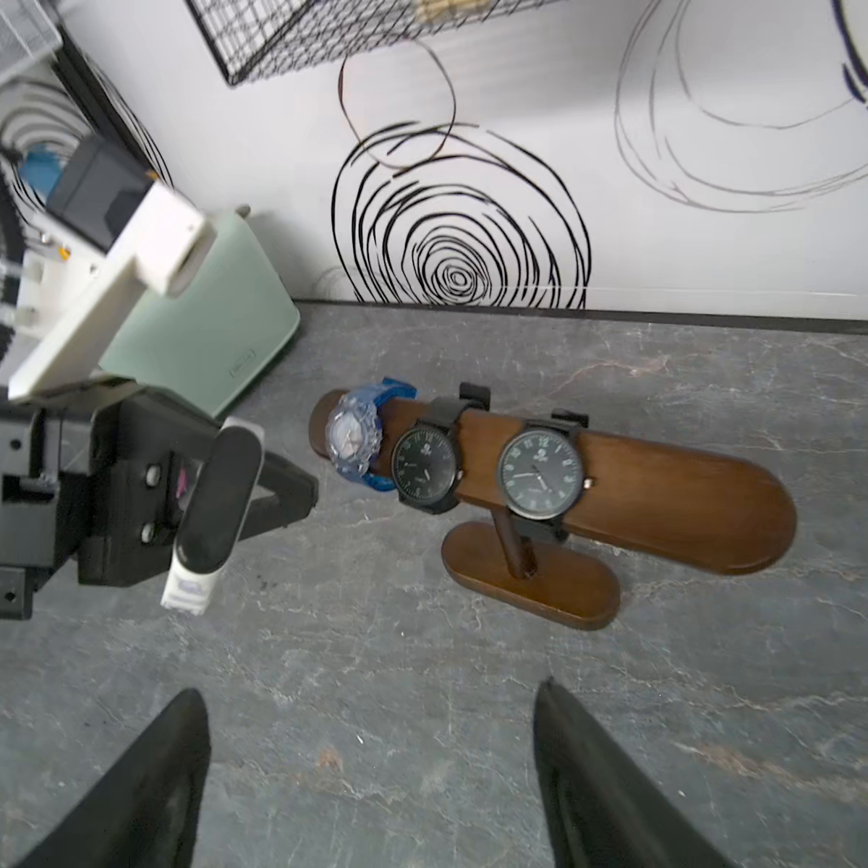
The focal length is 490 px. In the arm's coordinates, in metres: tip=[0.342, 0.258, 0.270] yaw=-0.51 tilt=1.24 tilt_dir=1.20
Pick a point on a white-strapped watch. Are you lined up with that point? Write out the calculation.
White-strapped watch: pixel (218, 503)
Going straight down, the gripper lands at: (556, 843)
Gap right in the picture ~ -0.057 m
Gap up in the picture ~ 0.063 m
Picture right, in the arm's axes = (cos(yaw), sin(yaw)) = (cos(-0.51), sin(-0.51)) = (0.873, -0.488)
Picture up, in the arm's axes = (-sin(yaw), cos(yaw)) = (0.488, 0.873)
Move = gap right * picture right + gap up * picture up = -0.057 * (0.873, -0.488) + 0.063 * (0.488, 0.873) = (-0.019, 0.083) m
Target = tip + move = (0.342, 0.258) + (-0.019, 0.083) = (0.323, 0.341) m
Length of the move = sqrt((-0.019)**2 + 0.083**2) = 0.085 m
Lined up (within 0.02 m)? 0.085 >= 0.02, so no
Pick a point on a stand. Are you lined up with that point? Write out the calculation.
Stand: pixel (670, 489)
Going straight down, the gripper lands at: (556, 843)
Gap right in the picture ~ 0.091 m
Gap up in the picture ~ 0.096 m
Picture right, in the arm's axes = (cos(yaw), sin(yaw)) = (cos(-0.51), sin(-0.51)) = (0.873, -0.488)
Picture up, in the arm's axes = (-sin(yaw), cos(yaw)) = (0.488, 0.873)
Move = gap right * picture right + gap up * picture up = 0.091 * (0.873, -0.488) + 0.096 * (0.488, 0.873) = (0.126, 0.039) m
Target = tip + move = (0.342, 0.258) + (0.126, 0.039) = (0.468, 0.297) m
Length of the move = sqrt(0.126**2 + 0.039**2) = 0.132 m
Lined up (within 0.02 m)? 0.132 >= 0.02, so no
